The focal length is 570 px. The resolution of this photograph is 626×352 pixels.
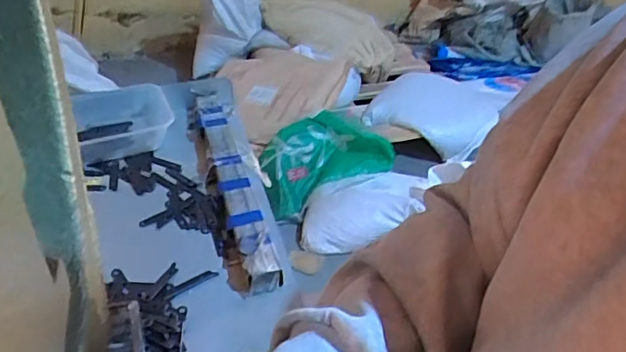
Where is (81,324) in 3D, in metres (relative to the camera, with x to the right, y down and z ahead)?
(-0.071, 0.046, 0.173)

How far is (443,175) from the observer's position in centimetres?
172.2

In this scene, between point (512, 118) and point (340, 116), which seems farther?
point (340, 116)

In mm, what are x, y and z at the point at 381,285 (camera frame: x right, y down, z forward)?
(46, 74, 382)

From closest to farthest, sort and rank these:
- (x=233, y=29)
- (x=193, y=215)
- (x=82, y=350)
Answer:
(x=82, y=350) < (x=193, y=215) < (x=233, y=29)

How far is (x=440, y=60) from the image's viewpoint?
2.628 metres

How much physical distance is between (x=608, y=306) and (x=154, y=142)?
20.79 inches

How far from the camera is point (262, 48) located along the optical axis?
7.656ft

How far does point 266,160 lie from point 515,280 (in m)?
1.605

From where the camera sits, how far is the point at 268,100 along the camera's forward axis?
2.074 meters

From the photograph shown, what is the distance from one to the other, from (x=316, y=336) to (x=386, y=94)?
1898 millimetres

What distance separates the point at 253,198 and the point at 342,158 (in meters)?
1.392

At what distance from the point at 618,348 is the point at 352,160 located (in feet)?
5.559

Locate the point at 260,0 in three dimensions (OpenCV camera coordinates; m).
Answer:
(-0.222, -0.750, 2.421)

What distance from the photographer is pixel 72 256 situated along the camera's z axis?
0.566 feet

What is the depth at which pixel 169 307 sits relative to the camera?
0.446 metres

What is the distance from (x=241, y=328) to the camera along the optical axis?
44.2 cm

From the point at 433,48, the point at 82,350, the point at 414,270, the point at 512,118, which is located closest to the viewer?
the point at 82,350

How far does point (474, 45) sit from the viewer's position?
2.784 metres

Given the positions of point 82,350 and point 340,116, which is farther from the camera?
point 340,116

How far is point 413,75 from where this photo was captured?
236.1cm

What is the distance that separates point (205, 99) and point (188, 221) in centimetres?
21.8

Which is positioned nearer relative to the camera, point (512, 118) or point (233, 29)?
point (512, 118)
